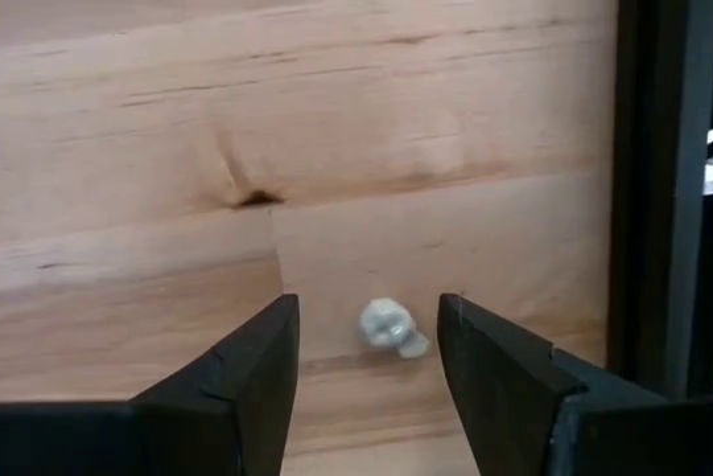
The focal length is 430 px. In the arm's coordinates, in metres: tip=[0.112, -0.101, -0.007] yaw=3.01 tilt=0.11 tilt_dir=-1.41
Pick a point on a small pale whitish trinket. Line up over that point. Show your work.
Small pale whitish trinket: pixel (391, 328)
Where the gripper would land: (374, 301)
Gap right in the image ≈ 0.005 m
Gap up in the image ≈ -0.007 m
Image right, in the arm's axes = (cos(yaw), sin(yaw)) = (cos(3.01), sin(3.01)) = (-0.991, 0.131)
Image up, in the arm's axes = (-sin(yaw), cos(yaw)) = (-0.131, -0.991)
Move = gap right * image right + gap up * image up = 0.005 * (-0.991, 0.131) + (-0.007) * (-0.131, -0.991) = (-0.004, 0.008) m
Target = tip + move = (0.112, -0.101) + (-0.004, 0.008) = (0.108, -0.093) m
Distance to move = sqrt((-0.004)^2 + 0.008^2) = 0.009 m
Lined up before the move (within 0.02 m)? 0.009 < 0.02, so yes
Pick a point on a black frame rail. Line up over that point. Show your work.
Black frame rail: pixel (656, 198)
Where the gripper would land: (374, 301)
Gap right in the image ≈ 0.066 m
Gap up in the image ≈ 0.030 m
Image right, in the arm's axes = (cos(yaw), sin(yaw)) = (cos(3.01), sin(3.01)) = (-0.991, 0.131)
Image up, in the arm's axes = (-sin(yaw), cos(yaw)) = (-0.131, -0.991)
Move = gap right * image right + gap up * image up = 0.066 * (-0.991, 0.131) + 0.030 * (-0.131, -0.991) = (-0.069, -0.021) m
Target = tip + move = (0.112, -0.101) + (-0.069, -0.021) = (0.043, -0.122) m
Distance to move = sqrt((-0.069)^2 + (-0.021)^2) = 0.072 m
Lined up before the move (within 0.02 m)? 0.072 >= 0.02, so no
